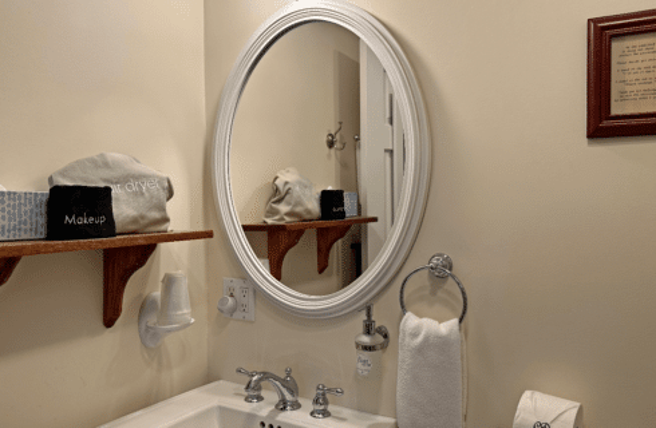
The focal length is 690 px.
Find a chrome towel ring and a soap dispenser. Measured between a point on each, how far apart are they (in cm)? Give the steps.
Chrome towel ring: at (439, 272), depth ≈ 168.3 cm
Soap dispenser: at (370, 344), depth ≈ 169.2 cm
Gap across the image ≈ 24.5 cm
Depth gap = 169.2 − 168.3 = 0.9 cm
Straight-line distance = √(gap across the image² + depth gap²) = √(24.5² + 0.9²) = 24.5 cm
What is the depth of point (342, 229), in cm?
181.5
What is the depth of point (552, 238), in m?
1.58
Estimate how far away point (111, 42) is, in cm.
181.5
